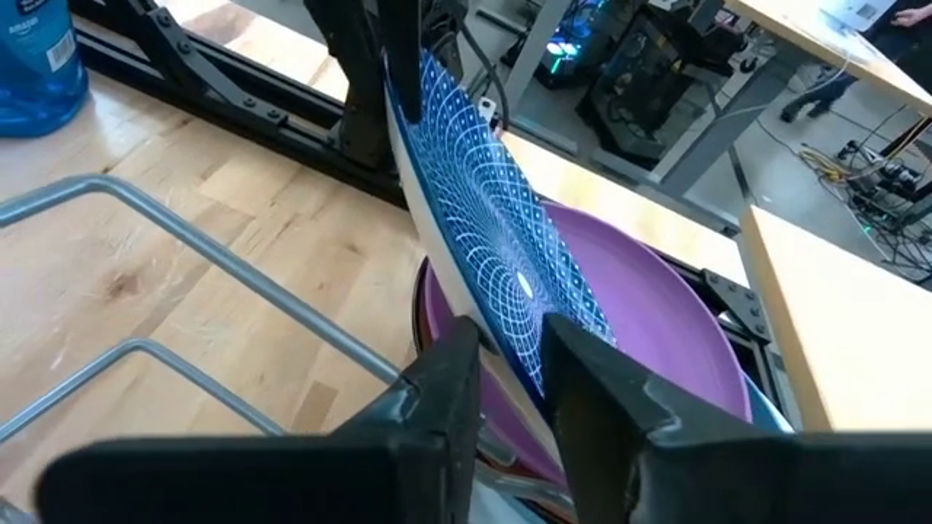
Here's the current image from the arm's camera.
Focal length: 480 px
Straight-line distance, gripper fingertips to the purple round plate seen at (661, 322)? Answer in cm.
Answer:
Roughly 23.6 centimetres
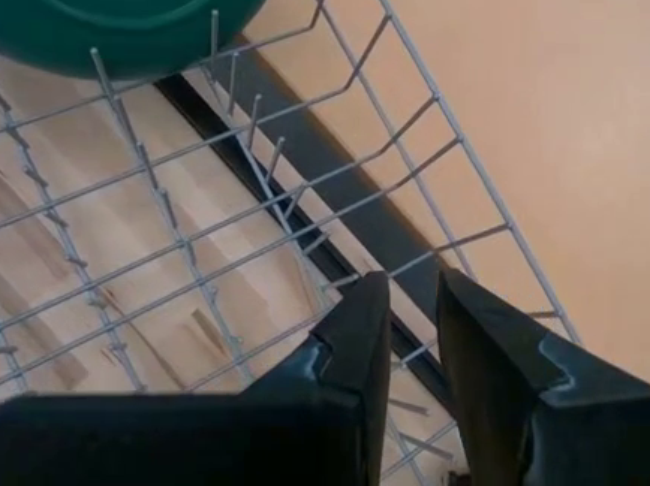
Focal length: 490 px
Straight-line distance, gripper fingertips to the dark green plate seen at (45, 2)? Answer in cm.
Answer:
Roughly 28.6 centimetres
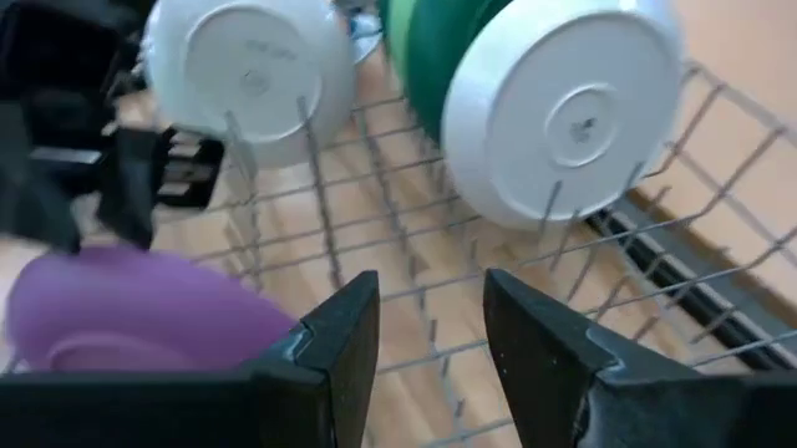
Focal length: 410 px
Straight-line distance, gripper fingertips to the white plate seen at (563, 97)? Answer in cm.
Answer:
Roughly 26.7 centimetres
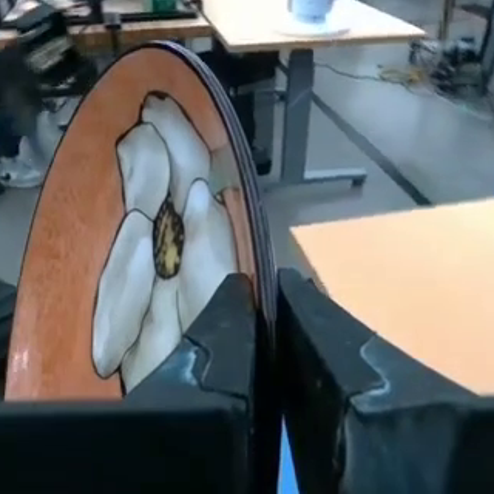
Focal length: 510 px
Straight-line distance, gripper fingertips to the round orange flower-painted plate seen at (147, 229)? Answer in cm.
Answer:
Roughly 7.0 centimetres
